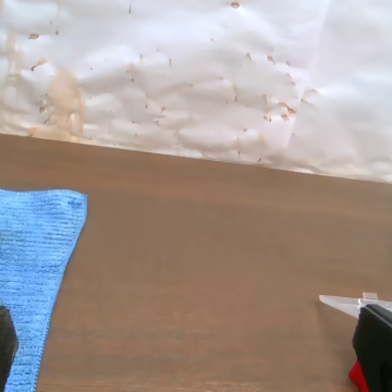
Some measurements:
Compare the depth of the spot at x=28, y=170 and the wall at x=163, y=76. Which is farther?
My answer is the wall at x=163, y=76.

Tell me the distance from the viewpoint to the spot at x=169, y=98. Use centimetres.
That's 58.6 centimetres.

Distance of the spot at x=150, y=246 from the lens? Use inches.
About 15.6 inches from the camera.

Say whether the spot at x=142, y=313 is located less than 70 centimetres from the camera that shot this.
yes

